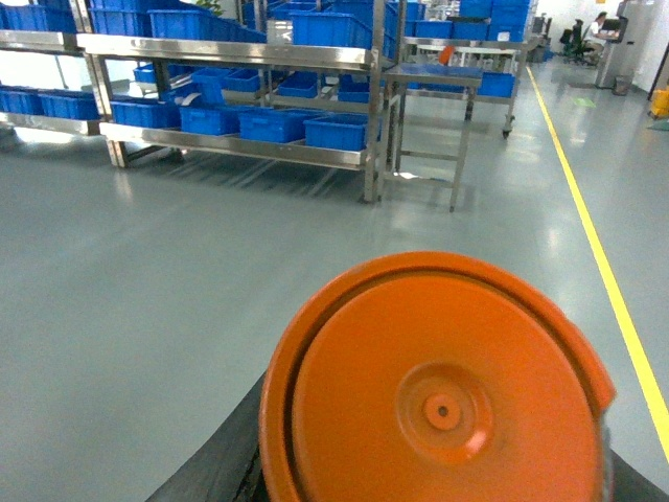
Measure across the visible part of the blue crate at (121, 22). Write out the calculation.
Actual span ~ 35.3 cm
Endpoints: (92, 20), (150, 25)
Span in the image = sqrt((150 - 92)**2 + (25 - 20)**2) = 58 px
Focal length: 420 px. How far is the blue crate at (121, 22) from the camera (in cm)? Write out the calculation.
Depth = focal length * actual span / span in the image = 420 * 35.3 / 58 = 255.6 cm
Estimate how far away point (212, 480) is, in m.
0.07
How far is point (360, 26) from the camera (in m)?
2.25
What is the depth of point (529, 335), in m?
0.07
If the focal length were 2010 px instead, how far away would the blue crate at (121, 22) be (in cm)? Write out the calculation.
Depth = focal length * actual span / span in the image = 2010 * 35.3 / 58 = 1223.3 cm
